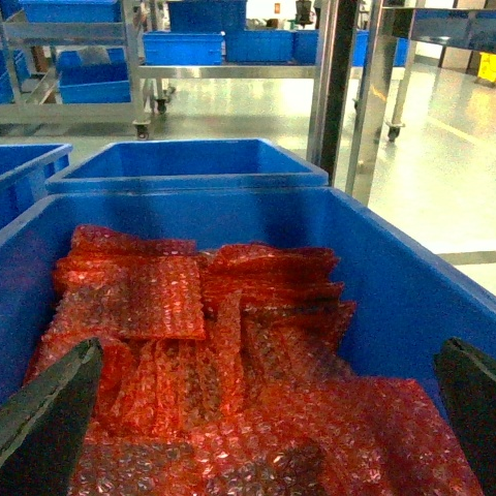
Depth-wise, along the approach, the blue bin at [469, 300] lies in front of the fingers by 12.6 cm.
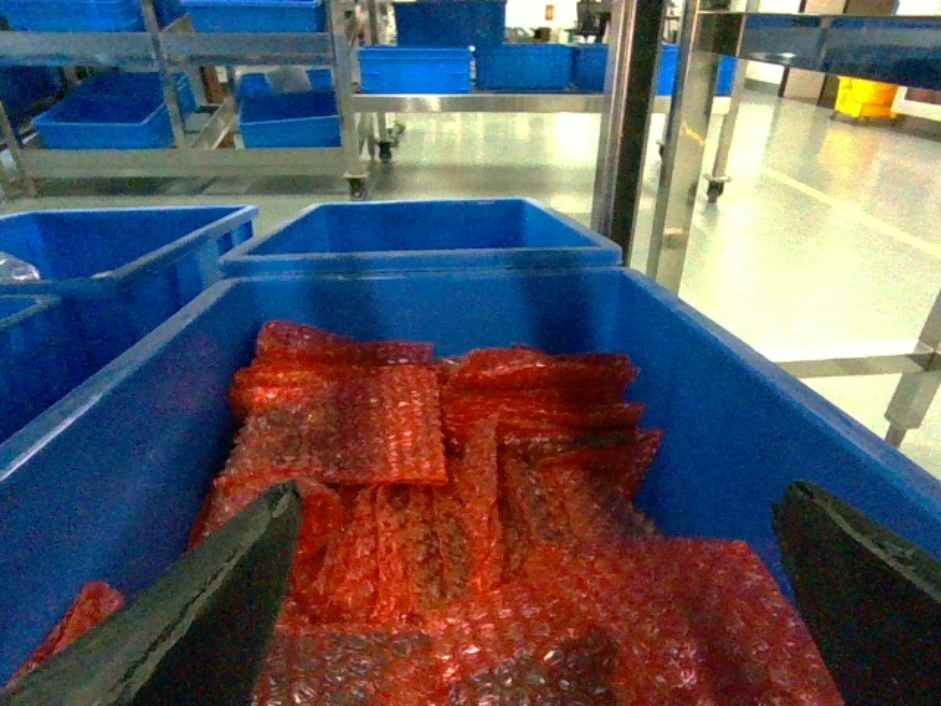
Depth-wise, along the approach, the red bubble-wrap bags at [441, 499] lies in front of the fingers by 18.1 cm.
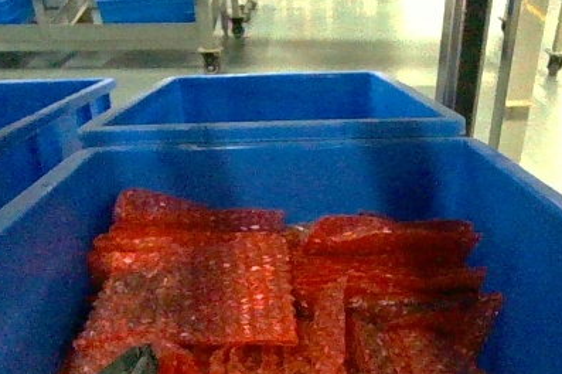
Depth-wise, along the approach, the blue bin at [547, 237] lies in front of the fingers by 23.2 cm.
